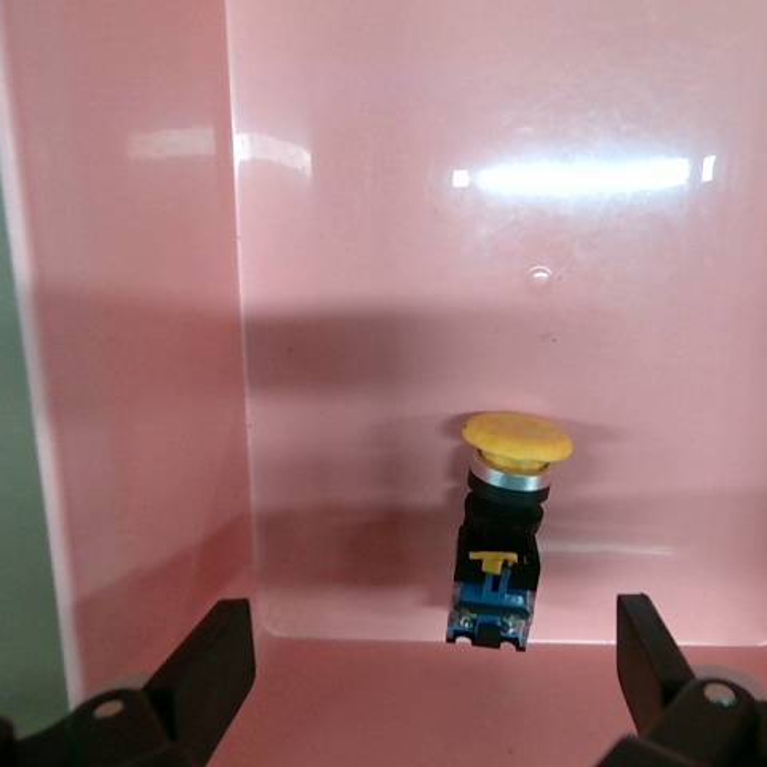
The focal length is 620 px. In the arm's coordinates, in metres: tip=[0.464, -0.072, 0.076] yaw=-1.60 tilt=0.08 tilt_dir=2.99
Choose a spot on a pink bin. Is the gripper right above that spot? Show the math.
Pink bin: at (318, 232)
Where the gripper would land: (448, 498)
Error right in the picture ≈ -0.044 m
Error up in the picture ≈ 0.102 m
Picture right, in the arm's axes = (cos(yaw), sin(yaw)) = (cos(-1.60), sin(-1.60)) = (-0.029, -1.000)
Picture up, in the arm's axes = (-sin(yaw), cos(yaw)) = (1.000, -0.029)
Move = error right * picture right + error up * picture up = -0.044 * (-0.029, -1.000) + 0.102 * (1.000, -0.029) = (0.103, 0.041) m
New position = tip + move = (0.464, -0.072) + (0.103, 0.041) = (0.567, -0.031) m
Distance to move = sqrt(0.103^2 + 0.041^2) = 0.111 m
Lined up (within 0.02 m)? 0.111 >= 0.02, so no
